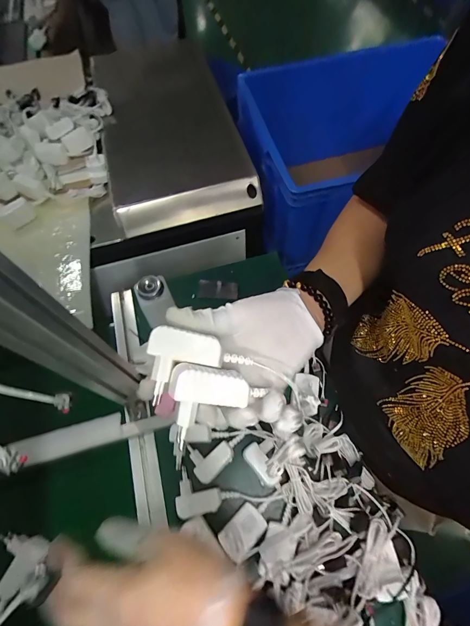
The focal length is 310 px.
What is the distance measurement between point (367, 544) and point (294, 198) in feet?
1.801

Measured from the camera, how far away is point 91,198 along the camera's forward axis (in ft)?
2.117

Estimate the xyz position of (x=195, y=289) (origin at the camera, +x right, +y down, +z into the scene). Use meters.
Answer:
(-0.076, -0.044, 0.602)

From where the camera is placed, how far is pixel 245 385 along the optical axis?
9.37 inches

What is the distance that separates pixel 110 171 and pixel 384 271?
0.577 m

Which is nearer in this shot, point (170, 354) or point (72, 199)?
point (170, 354)

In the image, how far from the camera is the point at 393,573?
0.387m

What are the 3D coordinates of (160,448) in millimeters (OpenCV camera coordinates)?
(-107, 196, 451)

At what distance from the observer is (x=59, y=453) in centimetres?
45.5

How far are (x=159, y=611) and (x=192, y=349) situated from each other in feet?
0.572

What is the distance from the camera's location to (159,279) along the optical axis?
1.562 ft

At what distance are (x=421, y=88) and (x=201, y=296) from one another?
433 millimetres

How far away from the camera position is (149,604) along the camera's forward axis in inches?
8.20

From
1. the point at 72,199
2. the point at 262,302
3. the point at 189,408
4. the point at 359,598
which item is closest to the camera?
the point at 189,408

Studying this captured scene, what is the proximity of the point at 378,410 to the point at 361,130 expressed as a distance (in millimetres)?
950

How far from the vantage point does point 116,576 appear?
223 mm

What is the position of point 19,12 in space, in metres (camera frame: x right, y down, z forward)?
(-0.749, -1.046, 1.088)

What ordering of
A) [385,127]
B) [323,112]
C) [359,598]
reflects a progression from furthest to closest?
[385,127] → [323,112] → [359,598]

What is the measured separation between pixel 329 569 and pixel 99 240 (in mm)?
645

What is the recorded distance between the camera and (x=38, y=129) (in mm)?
676

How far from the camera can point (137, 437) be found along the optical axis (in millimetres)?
487

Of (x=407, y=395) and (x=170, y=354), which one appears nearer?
(x=170, y=354)

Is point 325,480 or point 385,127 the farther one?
point 385,127
